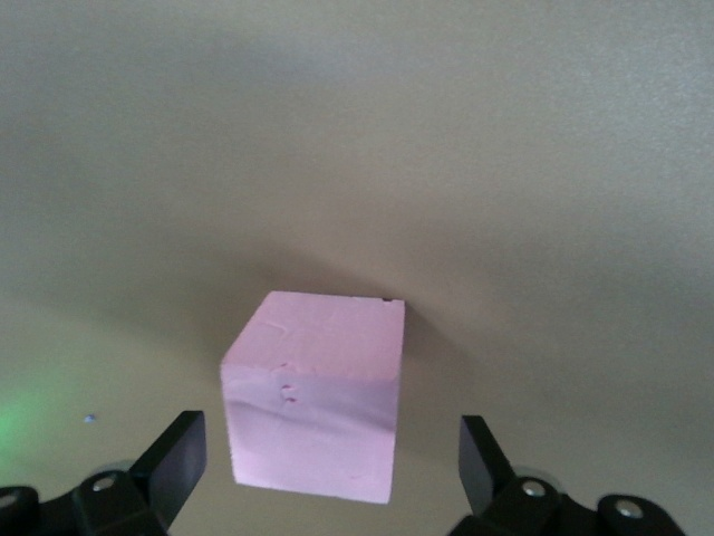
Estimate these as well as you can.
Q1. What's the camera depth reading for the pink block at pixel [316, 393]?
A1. It's 5.7 inches away.

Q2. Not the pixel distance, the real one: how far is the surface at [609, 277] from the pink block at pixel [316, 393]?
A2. I'd say 5.0 inches.

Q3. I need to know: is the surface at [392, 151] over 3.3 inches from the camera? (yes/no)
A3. yes

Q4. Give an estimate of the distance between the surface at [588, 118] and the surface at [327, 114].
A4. Just about 3.8 inches.

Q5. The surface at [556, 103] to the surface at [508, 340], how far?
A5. 3.9 inches or so.

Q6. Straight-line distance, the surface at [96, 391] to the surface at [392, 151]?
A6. Straight line: 8.4 inches.

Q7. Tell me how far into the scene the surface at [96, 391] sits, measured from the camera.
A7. Approximately 9.6 inches.

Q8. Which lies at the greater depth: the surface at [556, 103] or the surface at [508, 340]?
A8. The surface at [508, 340], it's more distant.

